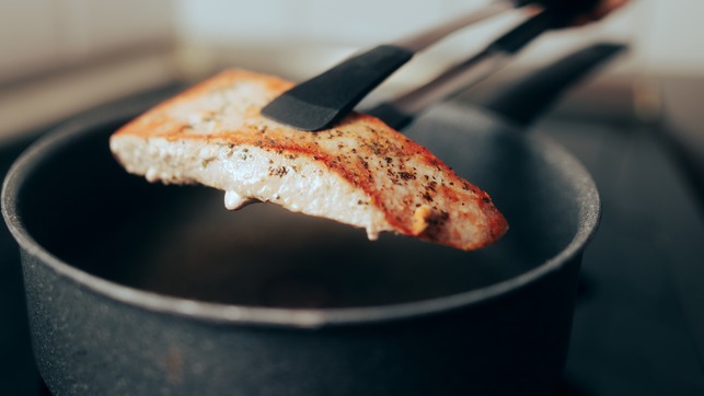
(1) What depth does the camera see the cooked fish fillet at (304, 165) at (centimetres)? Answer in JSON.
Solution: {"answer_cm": 35}
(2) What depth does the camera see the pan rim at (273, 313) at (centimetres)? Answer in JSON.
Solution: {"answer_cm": 28}
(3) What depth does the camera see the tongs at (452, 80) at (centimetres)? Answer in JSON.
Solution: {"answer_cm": 43}
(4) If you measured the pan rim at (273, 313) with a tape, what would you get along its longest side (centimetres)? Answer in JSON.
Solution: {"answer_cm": 17}
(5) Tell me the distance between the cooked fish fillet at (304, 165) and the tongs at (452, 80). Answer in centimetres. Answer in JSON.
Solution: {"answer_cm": 12}
